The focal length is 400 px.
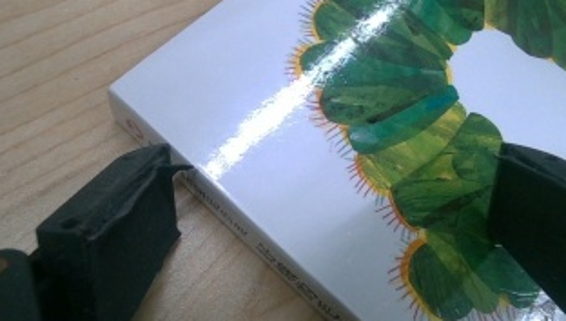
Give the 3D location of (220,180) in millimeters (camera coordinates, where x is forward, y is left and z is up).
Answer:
(98, 15, -5)

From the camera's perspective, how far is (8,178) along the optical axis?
100 mm

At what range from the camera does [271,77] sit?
0.10 meters

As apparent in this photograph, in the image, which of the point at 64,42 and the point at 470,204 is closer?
the point at 470,204

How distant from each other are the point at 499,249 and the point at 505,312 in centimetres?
1.4

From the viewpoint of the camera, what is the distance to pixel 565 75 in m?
0.13

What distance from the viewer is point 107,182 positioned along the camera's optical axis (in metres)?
0.07

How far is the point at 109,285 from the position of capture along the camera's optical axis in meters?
0.07

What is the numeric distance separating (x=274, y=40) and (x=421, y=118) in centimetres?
4.4

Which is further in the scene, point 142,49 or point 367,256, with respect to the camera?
point 142,49

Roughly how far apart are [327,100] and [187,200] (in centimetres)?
4.7

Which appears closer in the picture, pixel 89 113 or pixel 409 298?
pixel 409 298

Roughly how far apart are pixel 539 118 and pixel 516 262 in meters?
0.05

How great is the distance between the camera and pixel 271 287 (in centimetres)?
10.6

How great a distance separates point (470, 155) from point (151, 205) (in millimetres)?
79

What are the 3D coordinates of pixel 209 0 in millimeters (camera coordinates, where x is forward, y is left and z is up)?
(143, 27, 59)

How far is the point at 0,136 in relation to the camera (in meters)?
0.10

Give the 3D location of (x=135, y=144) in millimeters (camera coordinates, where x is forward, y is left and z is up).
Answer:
(112, 42, 5)

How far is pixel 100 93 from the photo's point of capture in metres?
0.12

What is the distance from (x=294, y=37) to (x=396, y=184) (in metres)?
0.05

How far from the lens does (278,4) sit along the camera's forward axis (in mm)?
108
